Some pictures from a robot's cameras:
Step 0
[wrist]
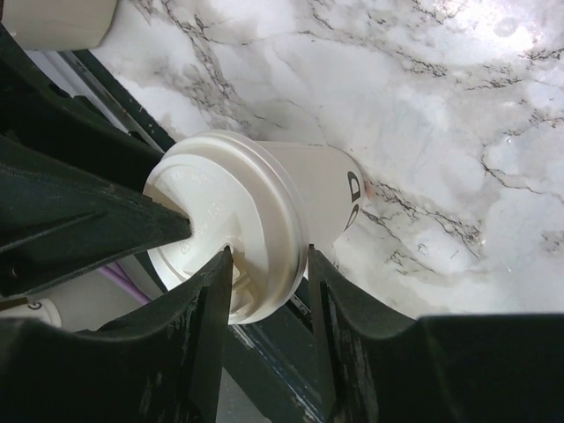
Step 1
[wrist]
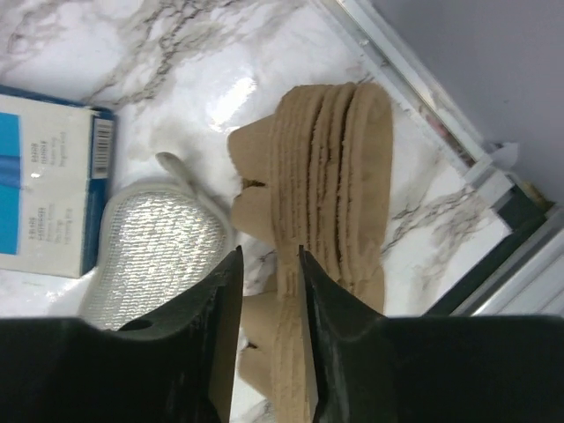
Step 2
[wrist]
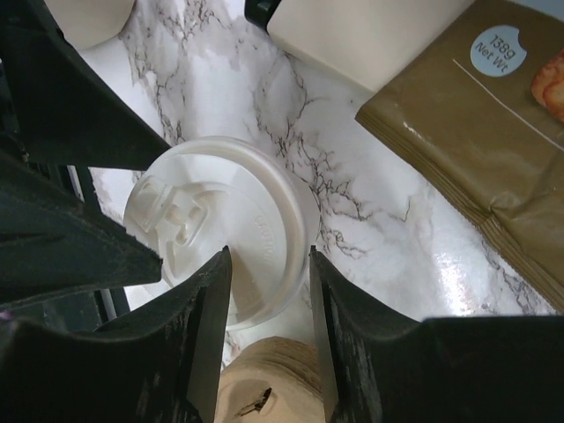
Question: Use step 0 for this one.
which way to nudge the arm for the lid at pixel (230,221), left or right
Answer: left

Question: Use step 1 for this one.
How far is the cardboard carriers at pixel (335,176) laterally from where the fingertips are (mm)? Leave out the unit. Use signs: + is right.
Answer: 29

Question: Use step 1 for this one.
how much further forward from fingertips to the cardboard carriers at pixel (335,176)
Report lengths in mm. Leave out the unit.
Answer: 31

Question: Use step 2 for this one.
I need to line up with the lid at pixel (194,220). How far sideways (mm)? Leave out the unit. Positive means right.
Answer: -34

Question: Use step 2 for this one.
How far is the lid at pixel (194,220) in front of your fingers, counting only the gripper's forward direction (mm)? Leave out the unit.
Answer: 16

